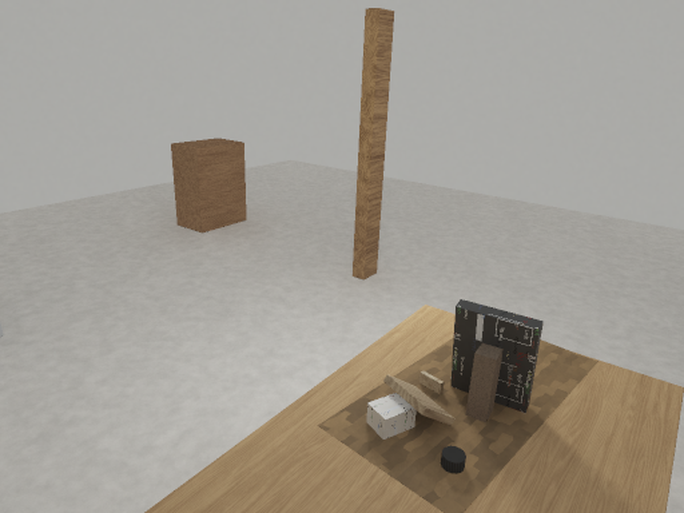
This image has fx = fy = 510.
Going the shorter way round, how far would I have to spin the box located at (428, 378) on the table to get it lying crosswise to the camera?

47 deg.

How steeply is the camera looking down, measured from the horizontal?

21 deg.

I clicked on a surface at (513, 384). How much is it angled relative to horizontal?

79 deg.

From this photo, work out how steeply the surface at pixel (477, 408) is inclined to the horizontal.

90 deg.

